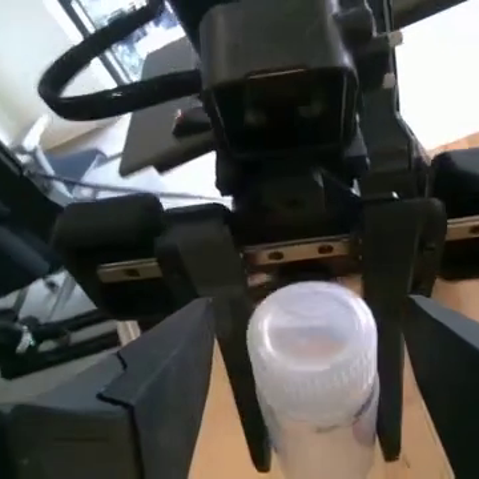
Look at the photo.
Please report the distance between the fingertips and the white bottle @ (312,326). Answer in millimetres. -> 10 millimetres.
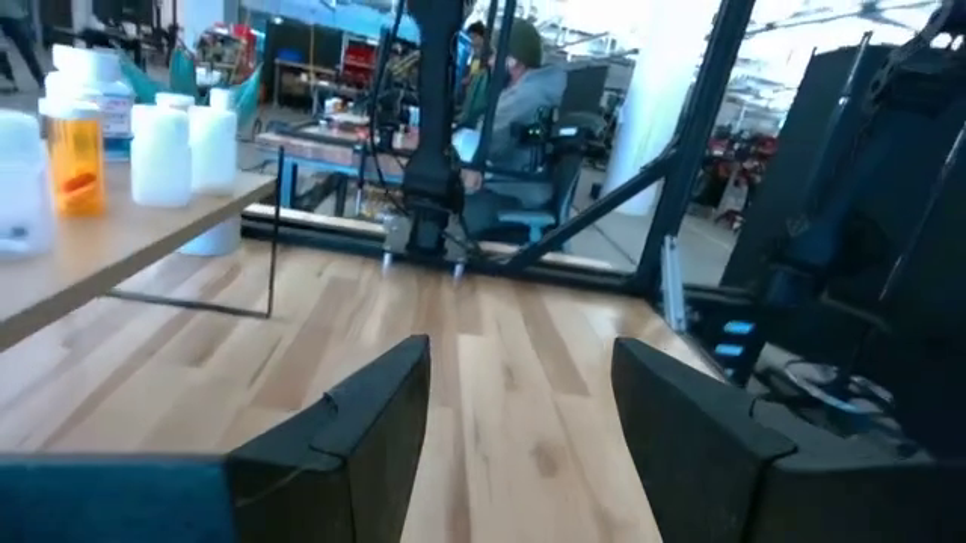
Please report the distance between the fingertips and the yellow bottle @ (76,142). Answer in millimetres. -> 302 millimetres.
